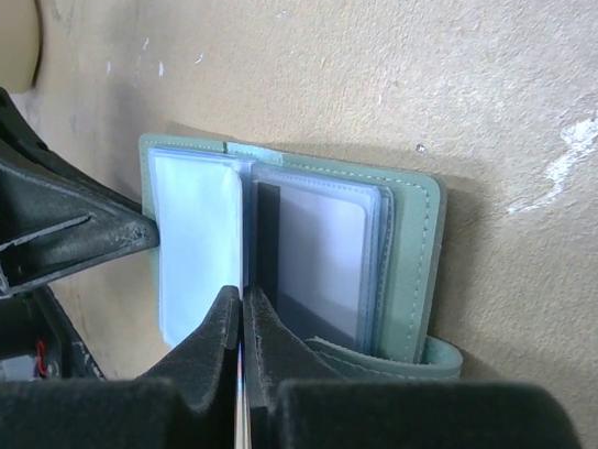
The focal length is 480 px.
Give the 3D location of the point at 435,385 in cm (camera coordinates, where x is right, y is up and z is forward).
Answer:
(1.0, -1.2, 3.5)

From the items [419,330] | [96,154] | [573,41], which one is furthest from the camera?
[96,154]

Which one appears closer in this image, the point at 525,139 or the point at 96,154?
the point at 525,139

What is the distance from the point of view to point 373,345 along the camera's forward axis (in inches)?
5.28

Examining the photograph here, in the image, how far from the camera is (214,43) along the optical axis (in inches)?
7.60

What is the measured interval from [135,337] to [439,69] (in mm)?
245

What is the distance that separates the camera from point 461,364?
11.9cm

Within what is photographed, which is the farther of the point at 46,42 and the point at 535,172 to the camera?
the point at 46,42

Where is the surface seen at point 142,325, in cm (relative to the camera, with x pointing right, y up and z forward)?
(-9.6, -6.1, 28.1)

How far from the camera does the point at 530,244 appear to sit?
10.9 centimetres

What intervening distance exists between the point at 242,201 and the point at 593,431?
112 millimetres

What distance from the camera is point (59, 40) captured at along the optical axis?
0.348 m

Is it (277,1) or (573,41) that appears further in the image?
(277,1)

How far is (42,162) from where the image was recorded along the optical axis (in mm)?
227

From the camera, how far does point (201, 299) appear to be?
0.198 metres

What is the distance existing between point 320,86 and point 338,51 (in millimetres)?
12

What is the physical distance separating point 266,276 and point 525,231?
0.083 meters

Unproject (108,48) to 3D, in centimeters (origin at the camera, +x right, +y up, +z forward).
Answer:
(-11.5, 10.5, 27.9)

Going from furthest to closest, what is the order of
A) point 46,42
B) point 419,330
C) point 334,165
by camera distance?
1. point 46,42
2. point 334,165
3. point 419,330

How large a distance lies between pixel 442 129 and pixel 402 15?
0.105 ft

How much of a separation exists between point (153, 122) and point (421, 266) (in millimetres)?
172

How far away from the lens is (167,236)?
21.3 centimetres

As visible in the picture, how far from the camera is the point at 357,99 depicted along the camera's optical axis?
14.1cm
